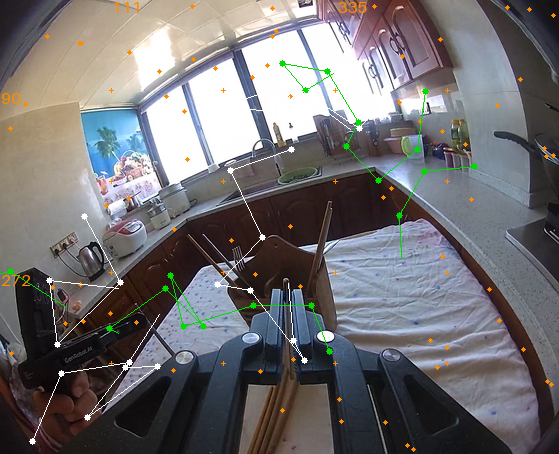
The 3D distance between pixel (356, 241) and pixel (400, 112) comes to 1.73 m.
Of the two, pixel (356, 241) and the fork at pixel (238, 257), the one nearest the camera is the fork at pixel (238, 257).
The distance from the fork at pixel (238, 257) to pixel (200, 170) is 2.11 m.
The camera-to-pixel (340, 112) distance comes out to 1.46 m.
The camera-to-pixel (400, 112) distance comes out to 1.51 m.
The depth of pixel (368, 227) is 1.36 m.
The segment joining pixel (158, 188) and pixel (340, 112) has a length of 2.06 m.
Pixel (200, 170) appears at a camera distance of 2.14 m.
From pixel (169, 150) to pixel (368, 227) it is 2.22 m.
